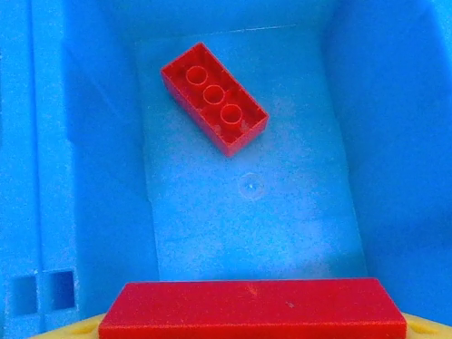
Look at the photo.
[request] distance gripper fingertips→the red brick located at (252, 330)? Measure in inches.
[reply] 0.8 inches
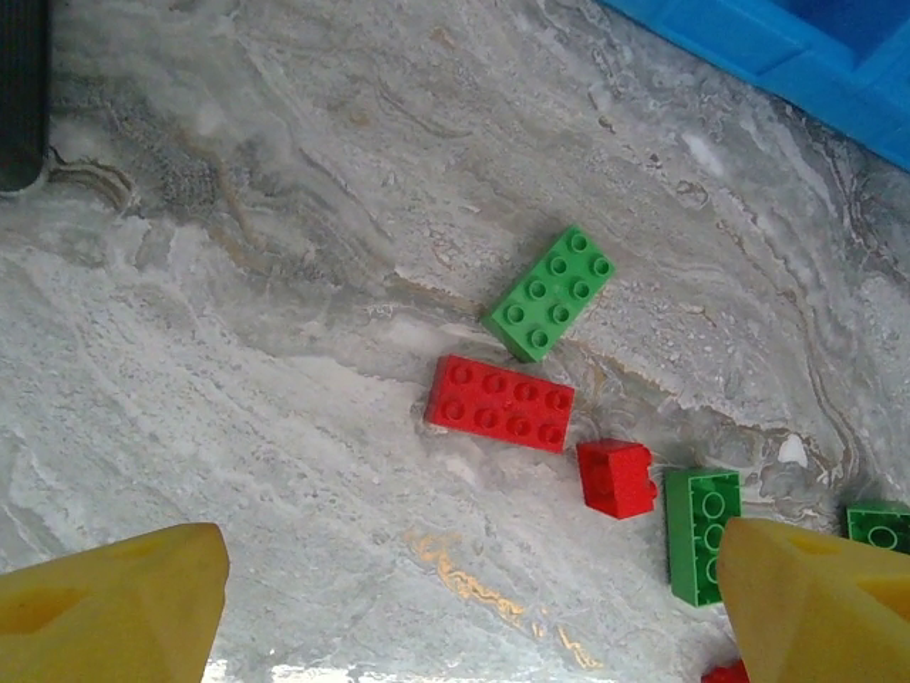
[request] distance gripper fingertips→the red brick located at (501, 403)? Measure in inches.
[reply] 6.4 inches
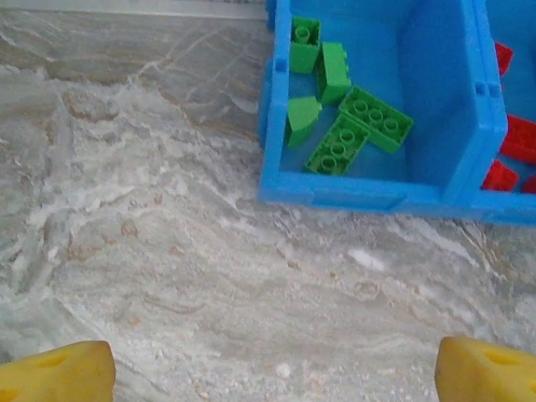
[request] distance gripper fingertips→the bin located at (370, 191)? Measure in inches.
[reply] 9.7 inches
